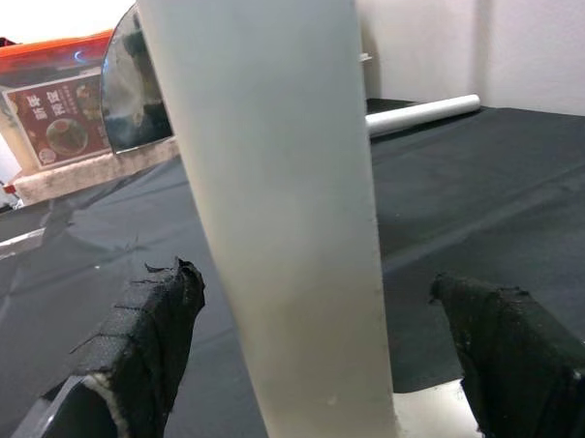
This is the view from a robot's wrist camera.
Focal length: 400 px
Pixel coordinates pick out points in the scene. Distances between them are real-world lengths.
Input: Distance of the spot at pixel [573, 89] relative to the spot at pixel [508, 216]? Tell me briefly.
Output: Close to 30.3 cm.
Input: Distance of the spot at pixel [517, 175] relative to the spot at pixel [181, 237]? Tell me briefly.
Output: Close to 34.9 cm.
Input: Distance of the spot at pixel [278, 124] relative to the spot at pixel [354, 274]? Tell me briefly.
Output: Close to 3.8 cm.
